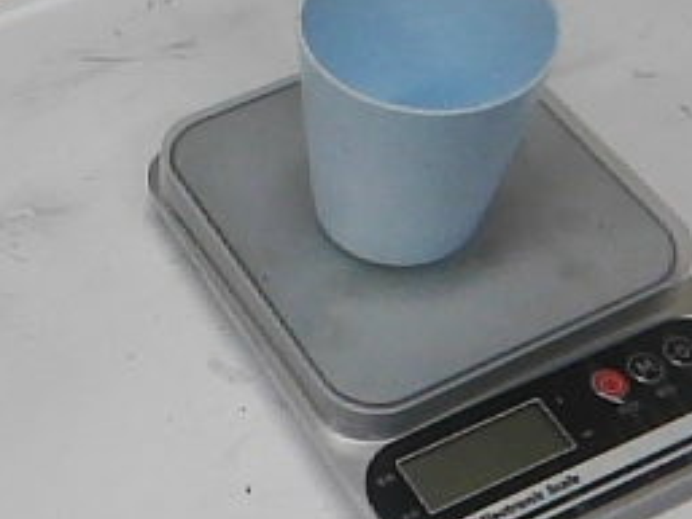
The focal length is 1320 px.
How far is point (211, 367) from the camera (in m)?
0.465
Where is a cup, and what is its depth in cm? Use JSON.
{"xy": [429, 38], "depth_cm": 42.4}
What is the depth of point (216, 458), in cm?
44.3
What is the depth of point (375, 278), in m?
0.436
